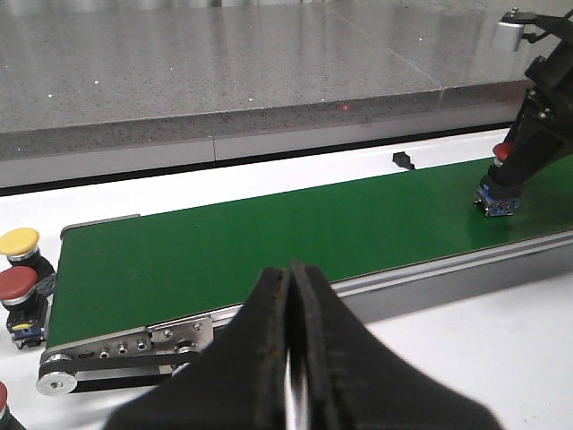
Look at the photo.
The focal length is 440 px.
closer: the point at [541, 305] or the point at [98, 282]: The point at [98, 282].
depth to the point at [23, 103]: 0.642 m.
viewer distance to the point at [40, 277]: 0.462 m.
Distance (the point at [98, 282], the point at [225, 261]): 0.114 m.
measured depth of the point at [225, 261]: 0.426 m.
